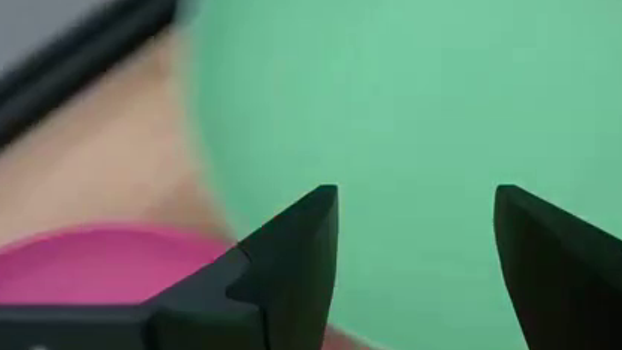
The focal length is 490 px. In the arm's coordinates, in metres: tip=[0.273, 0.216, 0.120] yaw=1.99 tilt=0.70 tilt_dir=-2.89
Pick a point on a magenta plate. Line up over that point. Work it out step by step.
Magenta plate: pixel (69, 268)
Where the gripper would land: (365, 254)
Error right in the image: about -0.121 m
Error up in the image: about -0.006 m
Image right, in the arm's axes = (cos(yaw), sin(yaw)) = (cos(1.99), sin(1.99)) = (-0.407, 0.913)
Image up, in the arm's axes = (-sin(yaw), cos(yaw)) = (-0.913, -0.407)
Move = error right * image right + error up * image up = -0.121 * (-0.407, 0.913) + (-0.006) * (-0.913, -0.407) = (0.055, -0.108) m
New position = tip + move = (0.273, 0.216) + (0.055, -0.108) = (0.328, 0.108) m
Length of the move = sqrt(0.055^2 + (-0.108)^2) = 0.121 m
Lined up before moving (within 0.02 m)? 0.121 >= 0.02, so no
